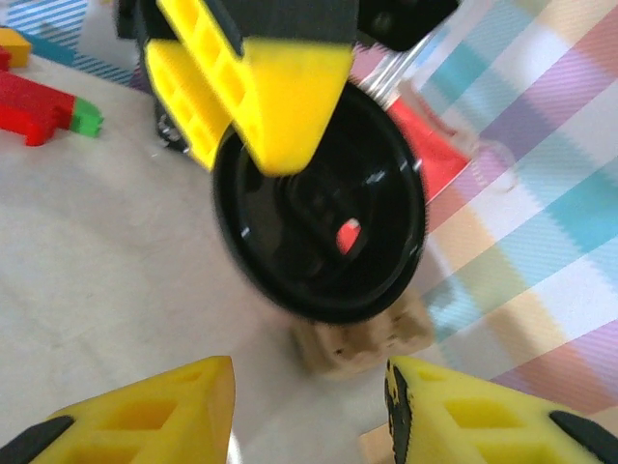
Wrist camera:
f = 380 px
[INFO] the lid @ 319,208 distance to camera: 150 mm
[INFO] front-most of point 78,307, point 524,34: point 78,307
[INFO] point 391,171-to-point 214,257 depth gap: 321 mm
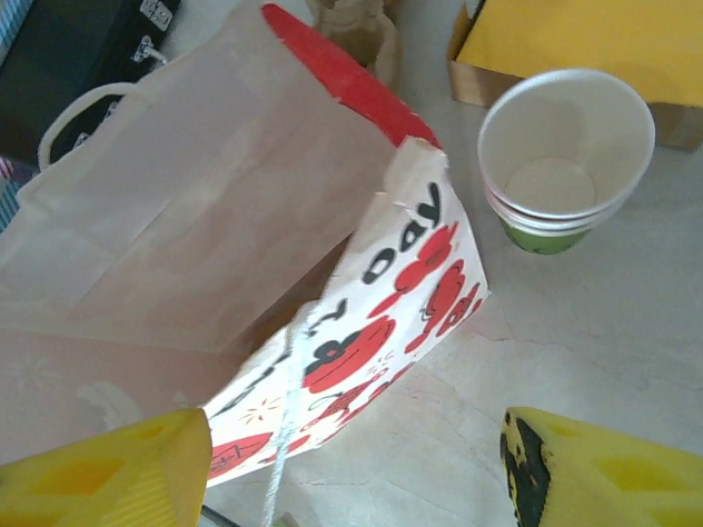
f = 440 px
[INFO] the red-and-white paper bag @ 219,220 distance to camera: 266 mm
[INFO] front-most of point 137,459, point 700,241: point 137,459
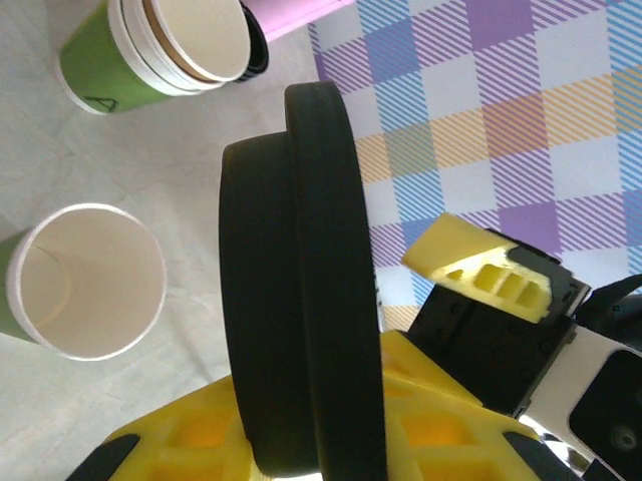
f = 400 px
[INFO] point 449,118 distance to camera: 681 mm
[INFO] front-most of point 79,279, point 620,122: point 79,279
